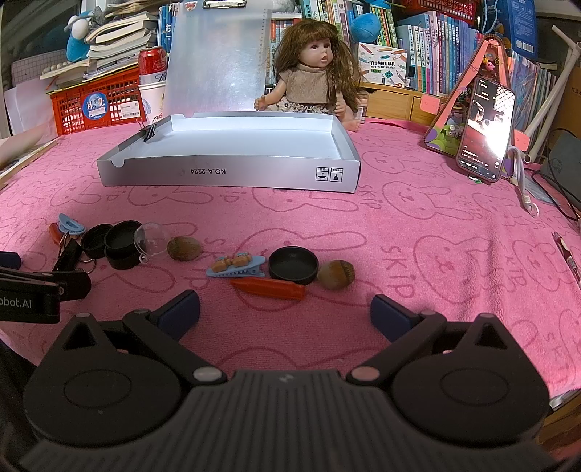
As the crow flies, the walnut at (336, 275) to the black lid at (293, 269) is 3.1 centimetres.
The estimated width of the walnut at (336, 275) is 2.4 centimetres.
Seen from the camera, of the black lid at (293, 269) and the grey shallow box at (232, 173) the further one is the grey shallow box.
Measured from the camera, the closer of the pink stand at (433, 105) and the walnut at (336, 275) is the walnut.
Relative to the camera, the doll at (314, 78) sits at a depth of 46.9 centimetres.
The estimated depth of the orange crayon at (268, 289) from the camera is 16.0 centimetres.
